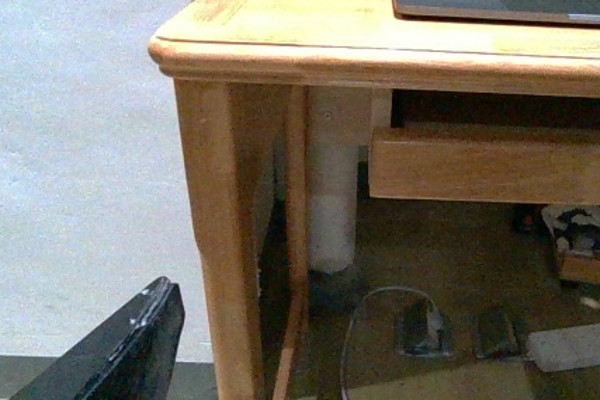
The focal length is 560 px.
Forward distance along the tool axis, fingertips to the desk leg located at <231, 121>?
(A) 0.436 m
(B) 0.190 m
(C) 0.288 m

C

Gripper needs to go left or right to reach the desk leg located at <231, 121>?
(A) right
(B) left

B

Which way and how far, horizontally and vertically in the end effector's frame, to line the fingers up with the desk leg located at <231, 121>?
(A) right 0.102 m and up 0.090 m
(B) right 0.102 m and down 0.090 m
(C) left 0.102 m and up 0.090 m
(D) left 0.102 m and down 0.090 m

D

